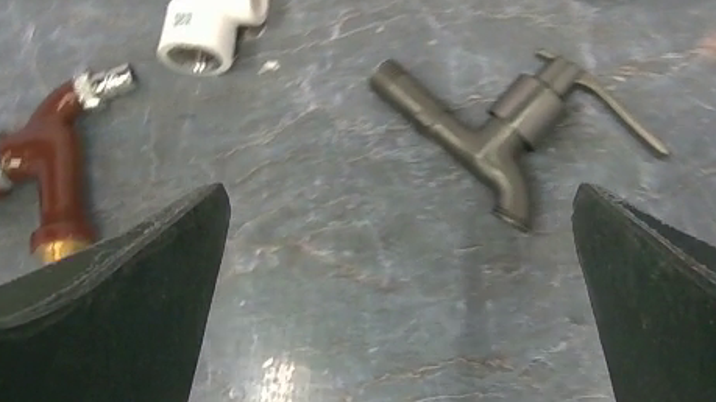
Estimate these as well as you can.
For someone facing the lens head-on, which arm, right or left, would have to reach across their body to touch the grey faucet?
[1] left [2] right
[2] right
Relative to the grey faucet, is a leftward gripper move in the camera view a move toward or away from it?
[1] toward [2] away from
[2] away from
